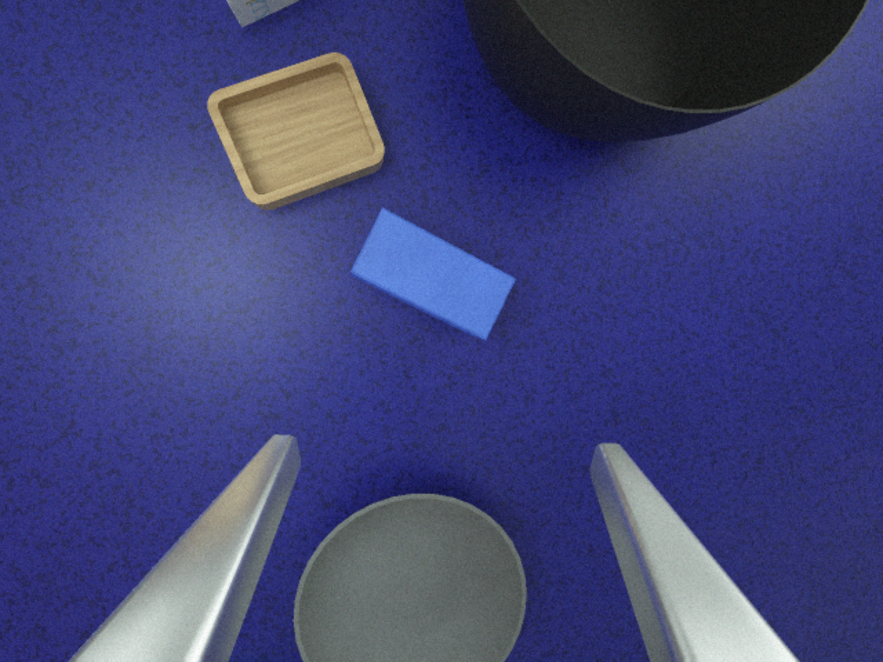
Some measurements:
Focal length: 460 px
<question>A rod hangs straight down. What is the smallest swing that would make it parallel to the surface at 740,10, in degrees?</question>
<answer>19</answer>
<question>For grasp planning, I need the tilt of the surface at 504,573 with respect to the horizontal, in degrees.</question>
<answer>51</answer>
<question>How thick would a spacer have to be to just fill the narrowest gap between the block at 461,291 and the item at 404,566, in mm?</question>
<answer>102</answer>
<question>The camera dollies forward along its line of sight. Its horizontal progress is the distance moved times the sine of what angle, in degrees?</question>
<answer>10</answer>
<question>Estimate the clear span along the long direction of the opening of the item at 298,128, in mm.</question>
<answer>78</answer>
